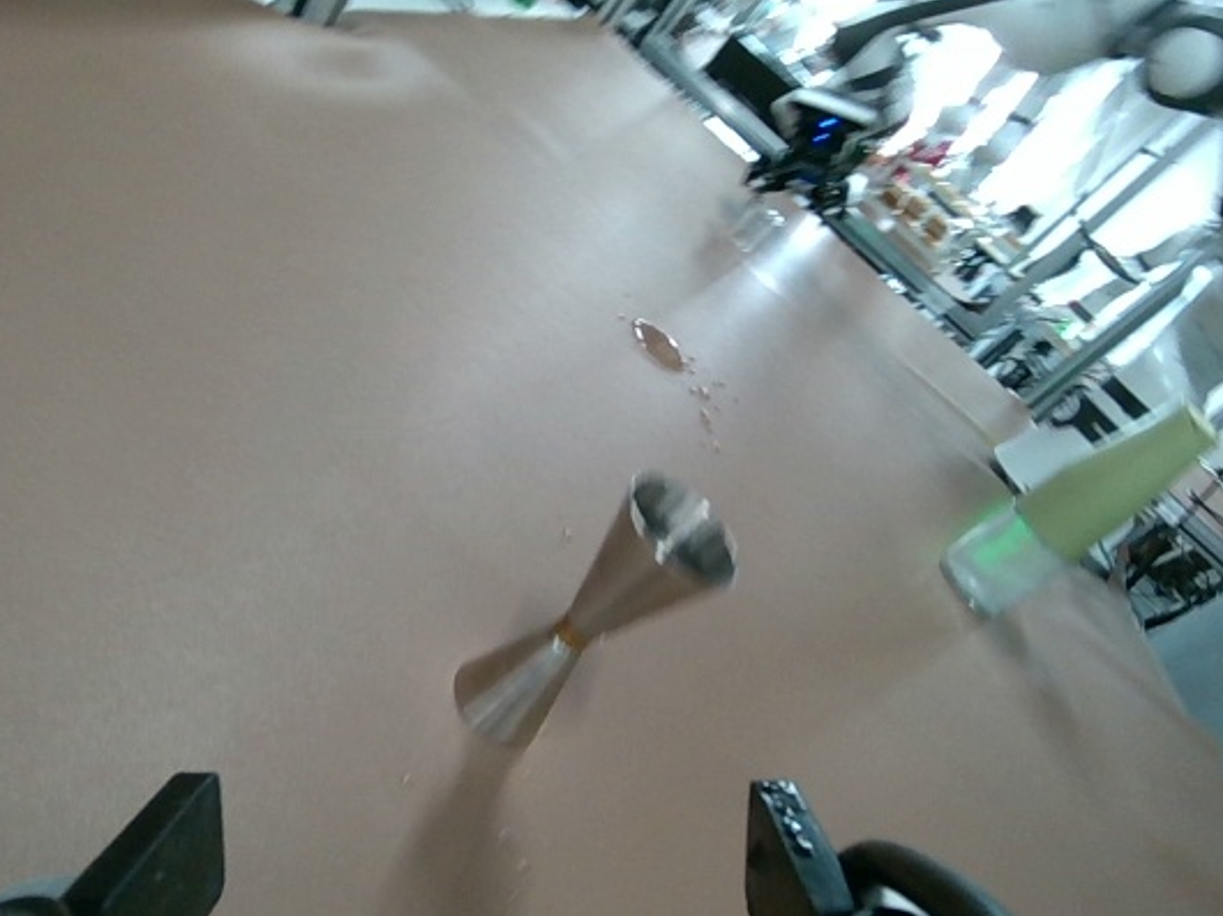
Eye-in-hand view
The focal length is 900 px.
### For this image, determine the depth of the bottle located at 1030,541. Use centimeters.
77.8

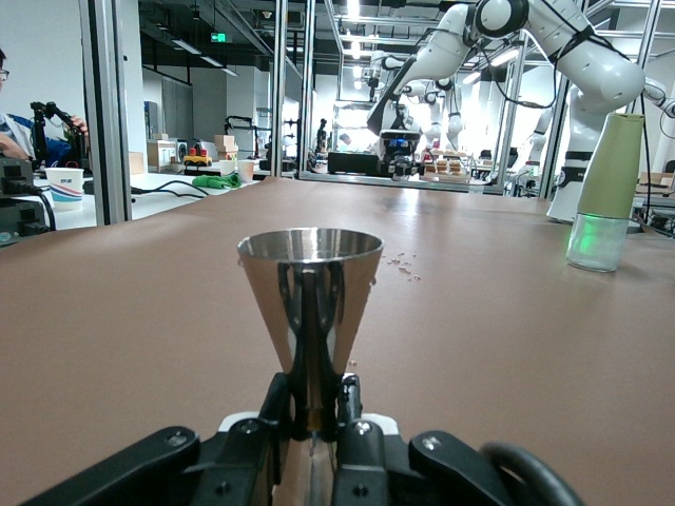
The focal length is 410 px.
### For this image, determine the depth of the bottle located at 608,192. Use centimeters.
60.2

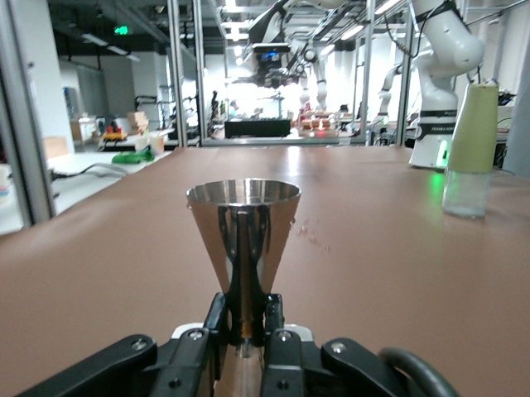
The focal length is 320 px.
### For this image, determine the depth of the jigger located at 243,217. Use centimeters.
11.4

